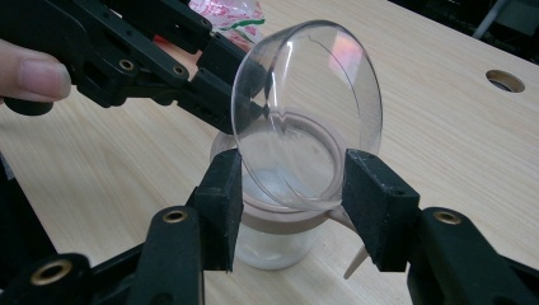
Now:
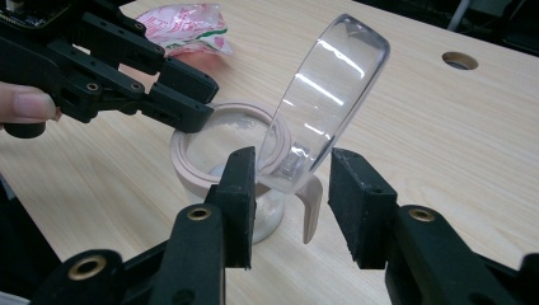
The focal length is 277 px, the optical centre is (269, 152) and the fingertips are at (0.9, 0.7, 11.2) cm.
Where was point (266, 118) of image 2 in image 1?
[317, 133]
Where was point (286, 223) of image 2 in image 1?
[319, 247]
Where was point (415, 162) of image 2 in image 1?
[458, 190]
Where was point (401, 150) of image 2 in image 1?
[443, 176]
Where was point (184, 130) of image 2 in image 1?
[224, 130]
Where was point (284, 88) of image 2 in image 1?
[317, 91]
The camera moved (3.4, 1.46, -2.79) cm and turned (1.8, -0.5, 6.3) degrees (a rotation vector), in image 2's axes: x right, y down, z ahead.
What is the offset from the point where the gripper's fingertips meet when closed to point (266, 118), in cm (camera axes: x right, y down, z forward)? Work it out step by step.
In image 1: (317, 133)
Lens distortion: small
Without the rotation = (317, 133) rotated by (-1.8, 0.5, -6.3) degrees = (317, 136)
Parallax in x = 317 − 266 = 51 px
Pixels from centre = 317 − 269 = 48 px
Depth = (focal length × move right − pixels from centre × move ahead) ÷ parallax = (277 × 3.4 − 48 × (-2.79)) ÷ 51 = (941.8 − (-133.92)) ÷ 51 = 1075.72 ÷ 51 = 21.1 cm
Right of the camera = (x − centre x) × depth ÷ focal length = (266 − 269) × 21.1 ÷ 277 = -0.2 cm
Down from the camera = (y − centre y) × depth ÷ focal length = (118 − 152) × 21.1 ÷ 277 = -2.6 cm
From the fingertips = (right, down, depth) − fingertips = (-0.2, -2.6, 21.1) − (0.9, 0.7, 11.2) = (-1.1, -3.3, 9.9) cm
Between the fingers? no
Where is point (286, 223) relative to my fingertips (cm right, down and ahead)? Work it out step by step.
In image 1: (319, 247)
Lens distortion: small
Without the rotation = (319, 247) rotated by (-1.8, 0.5, -6.3) degrees = (333, 251)
Parallax in x = 333 − 286 = 47 px
Pixels from centre = 333 − 269 = 64 px
Depth = (focal length × move right − pixels from centre × move ahead) ÷ parallax = (277 × 3.4 − 64 × (-2.79)) ÷ 47 = (941.8 − (-178.56)) ÷ 47 = 1120.36 ÷ 47 = 23.8 cm
Right of the camera = (x − centre x) × depth ÷ focal length = (286 − 269) × 23.8 ÷ 277 = 1.5 cm
Down from the camera = (y − centre y) × depth ÷ focal length = (223 − 152) × 23.8 ÷ 277 = 6.1 cm
From the fingertips = (right, down, depth) − fingertips = (1.5, 6.1, 23.8) − (0.9, 0.7, 11.2) = (0.6, 5.4, 12.6) cm
Between the fingers? no
